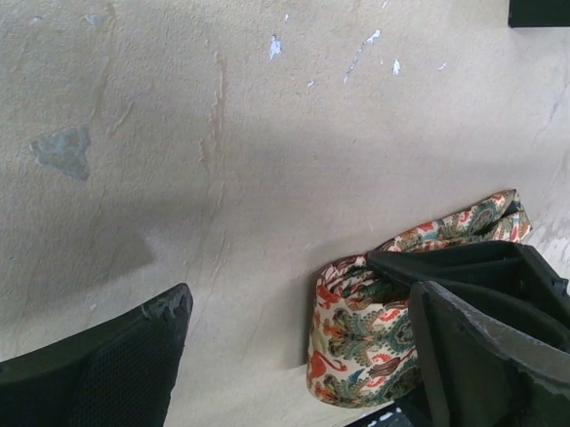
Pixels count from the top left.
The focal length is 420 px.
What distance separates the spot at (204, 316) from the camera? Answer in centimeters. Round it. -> approx. 19 centimetres
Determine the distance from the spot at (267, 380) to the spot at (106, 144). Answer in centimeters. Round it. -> approx. 15 centimetres
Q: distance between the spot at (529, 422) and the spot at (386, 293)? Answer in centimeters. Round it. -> approx. 13 centimetres
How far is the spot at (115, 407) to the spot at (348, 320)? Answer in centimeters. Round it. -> approx. 11 centimetres
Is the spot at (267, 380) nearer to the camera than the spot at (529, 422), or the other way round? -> the spot at (529, 422)
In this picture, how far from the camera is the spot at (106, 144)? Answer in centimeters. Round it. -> approx. 15 centimetres
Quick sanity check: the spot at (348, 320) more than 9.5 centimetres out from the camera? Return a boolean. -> true
